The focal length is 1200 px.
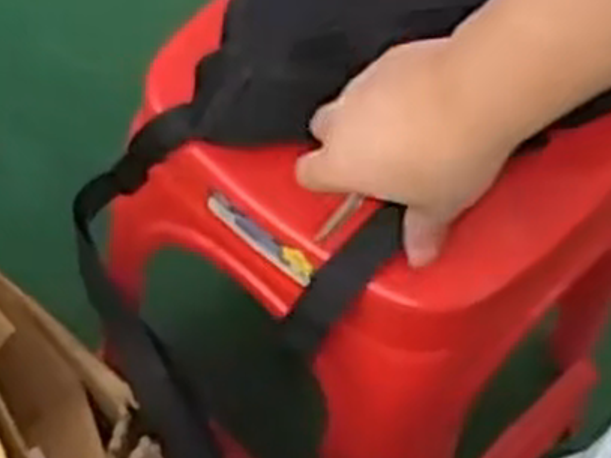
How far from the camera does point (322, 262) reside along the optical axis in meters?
0.717

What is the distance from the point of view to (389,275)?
70.1 centimetres

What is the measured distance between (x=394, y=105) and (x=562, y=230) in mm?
177

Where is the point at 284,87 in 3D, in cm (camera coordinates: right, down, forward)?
(-1.3, -8.4, 71.9)

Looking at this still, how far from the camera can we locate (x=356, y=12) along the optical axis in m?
0.714

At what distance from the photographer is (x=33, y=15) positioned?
1.379 m

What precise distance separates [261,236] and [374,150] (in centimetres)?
15.3

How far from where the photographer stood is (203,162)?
2.469 feet

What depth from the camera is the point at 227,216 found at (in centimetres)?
76.2

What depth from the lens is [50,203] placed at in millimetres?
1318

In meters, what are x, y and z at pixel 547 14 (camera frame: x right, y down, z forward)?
(0.097, -0.089, 0.520)

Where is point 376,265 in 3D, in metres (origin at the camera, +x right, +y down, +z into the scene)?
(0.039, 0.020, 0.712)

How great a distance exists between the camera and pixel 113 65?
1352mm

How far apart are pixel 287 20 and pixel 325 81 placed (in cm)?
4.3

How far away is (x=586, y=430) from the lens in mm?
1079
